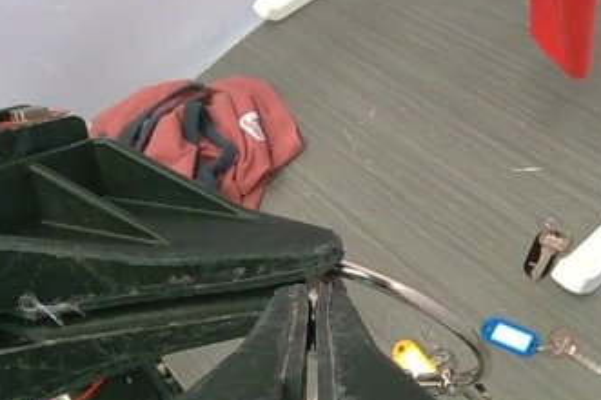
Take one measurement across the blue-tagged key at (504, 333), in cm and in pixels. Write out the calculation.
Real size ≈ 4.6 cm
Opposite edges: (483, 324), (536, 347)
Apparent size = √((536 − 483)² + (347 − 324)²) = 58 px
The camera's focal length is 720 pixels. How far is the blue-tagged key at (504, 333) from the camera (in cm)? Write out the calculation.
Depth = focal length × real size ÷ apparent size = 720 × 4.6 ÷ 58 = 57.1 cm
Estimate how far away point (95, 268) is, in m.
0.144
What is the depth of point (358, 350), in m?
0.106
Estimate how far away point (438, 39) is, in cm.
79.8
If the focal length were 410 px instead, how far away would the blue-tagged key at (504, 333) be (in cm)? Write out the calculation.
Depth = focal length × real size ÷ apparent size = 410 × 4.6 ÷ 58 = 32.5 cm
